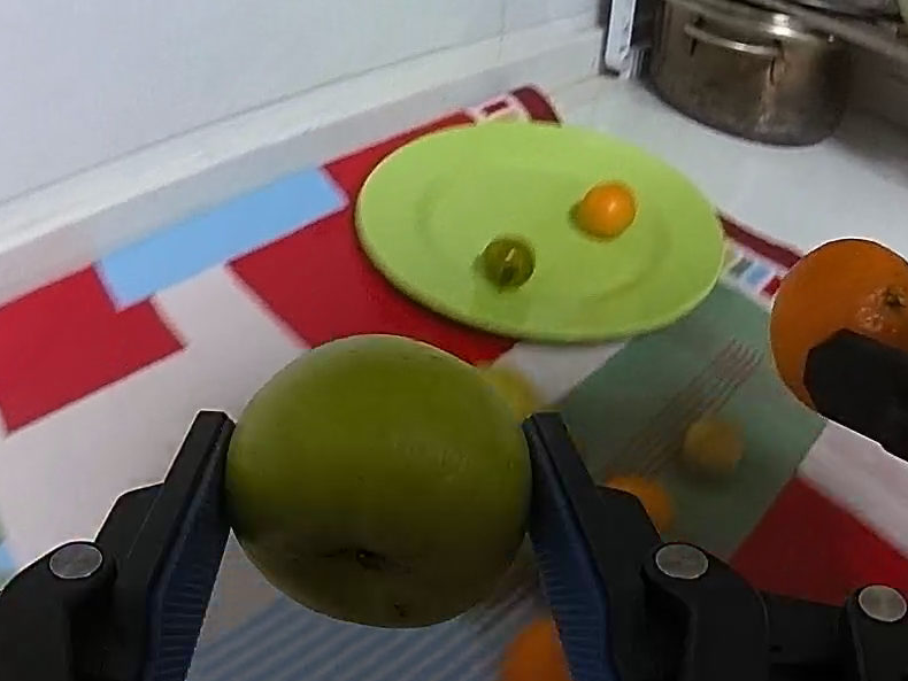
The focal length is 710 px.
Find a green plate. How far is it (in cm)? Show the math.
Position in the image: (458, 190)
Edges: (357, 208), (724, 254)
Apparent size = sqrt((724 - 357)**2 + (254 - 208)**2) = 370 px
Physical size ~ 21.8 cm
Depth = focal length * physical size / apparent size = 710 * 21.8 / 370 = 41.8 cm
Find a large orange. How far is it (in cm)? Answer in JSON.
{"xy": [854, 283], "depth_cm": 12.7}
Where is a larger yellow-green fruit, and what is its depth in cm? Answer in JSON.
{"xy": [375, 470], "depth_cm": 9.2}
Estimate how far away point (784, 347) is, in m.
0.138
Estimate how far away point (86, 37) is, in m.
0.343
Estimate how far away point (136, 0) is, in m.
0.352
